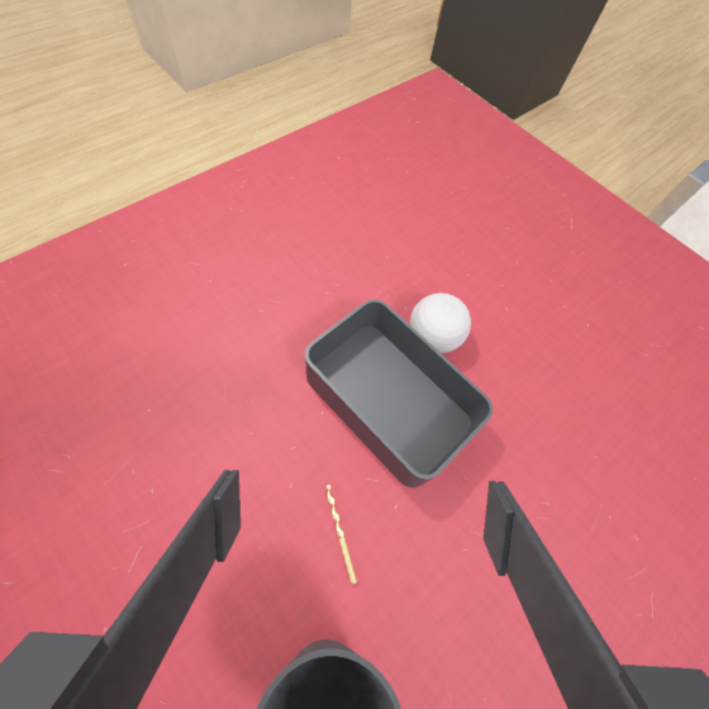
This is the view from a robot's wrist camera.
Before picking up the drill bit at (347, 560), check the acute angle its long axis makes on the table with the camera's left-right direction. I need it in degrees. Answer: 72
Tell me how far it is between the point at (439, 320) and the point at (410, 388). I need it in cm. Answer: 6.9
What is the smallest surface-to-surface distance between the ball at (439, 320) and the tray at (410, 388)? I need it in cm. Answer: 0.6
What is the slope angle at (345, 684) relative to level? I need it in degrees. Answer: 0
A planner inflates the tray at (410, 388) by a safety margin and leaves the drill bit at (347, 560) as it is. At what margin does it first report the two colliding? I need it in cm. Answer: 4.6
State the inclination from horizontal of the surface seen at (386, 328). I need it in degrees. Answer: 89
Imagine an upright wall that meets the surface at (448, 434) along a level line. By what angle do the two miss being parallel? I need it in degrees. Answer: 90
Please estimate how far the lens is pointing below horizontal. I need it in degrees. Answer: 64
